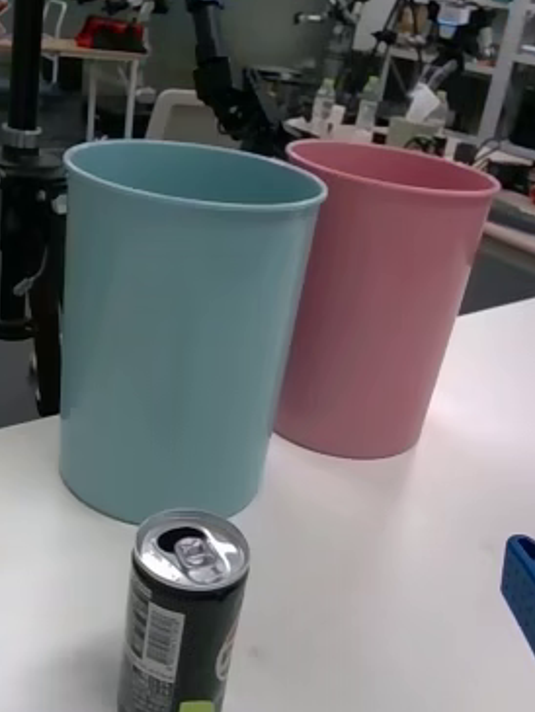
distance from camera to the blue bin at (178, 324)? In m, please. 0.435
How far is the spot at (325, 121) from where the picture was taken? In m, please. 2.632
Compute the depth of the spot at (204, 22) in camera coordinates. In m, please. 0.775
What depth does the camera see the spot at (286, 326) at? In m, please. 0.484
